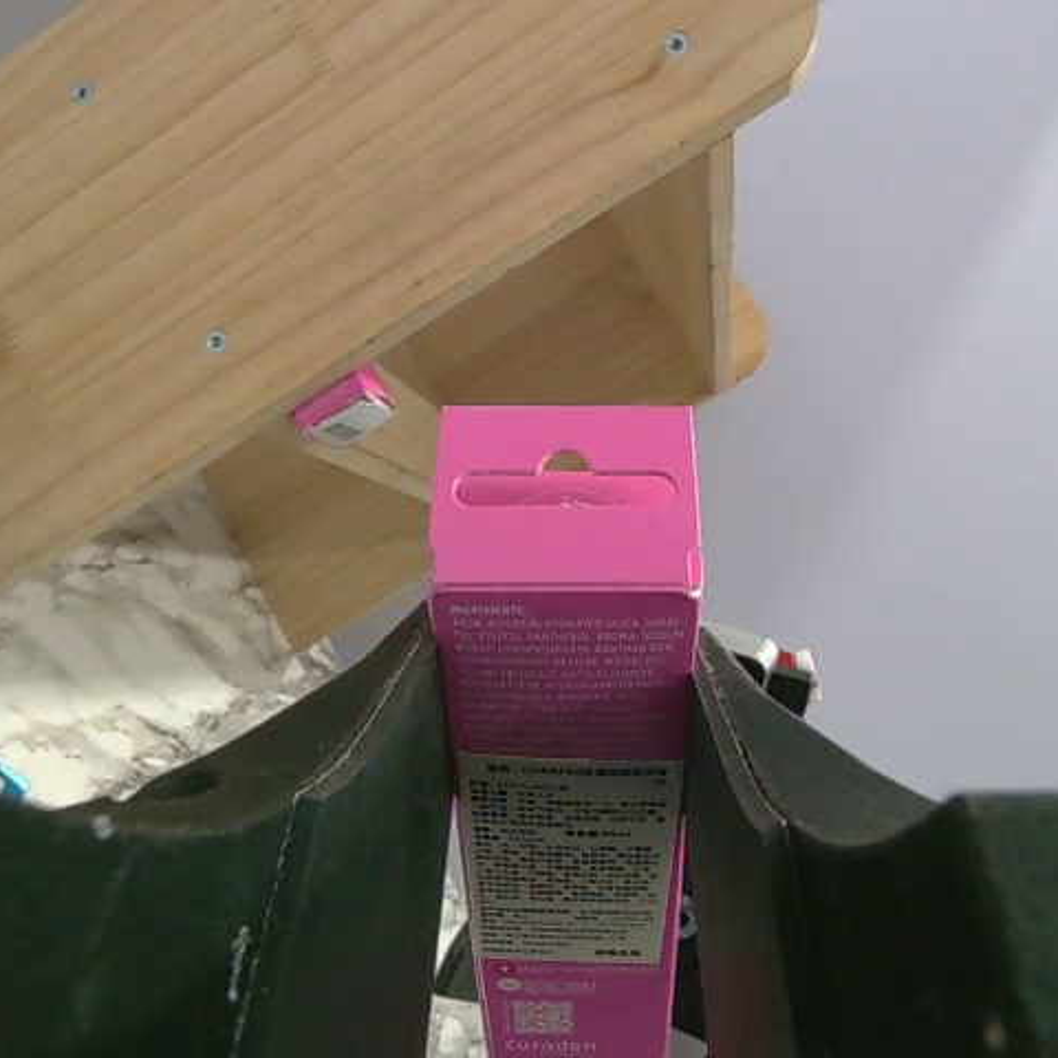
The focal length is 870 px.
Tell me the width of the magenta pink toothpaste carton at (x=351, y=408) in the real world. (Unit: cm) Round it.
Close to 4 centimeters.
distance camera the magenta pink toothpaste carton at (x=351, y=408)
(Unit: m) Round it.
Roughly 0.35 meters.
